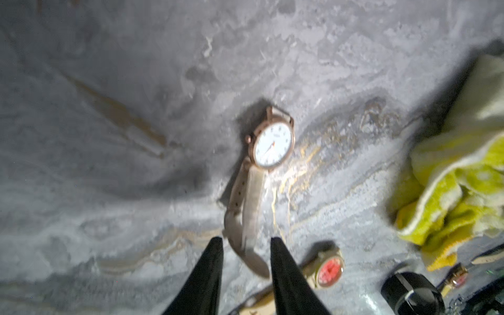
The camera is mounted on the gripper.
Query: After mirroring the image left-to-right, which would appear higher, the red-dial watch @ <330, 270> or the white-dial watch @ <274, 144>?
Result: the white-dial watch
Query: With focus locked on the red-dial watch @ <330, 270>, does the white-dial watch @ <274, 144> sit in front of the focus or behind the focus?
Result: in front of the focus
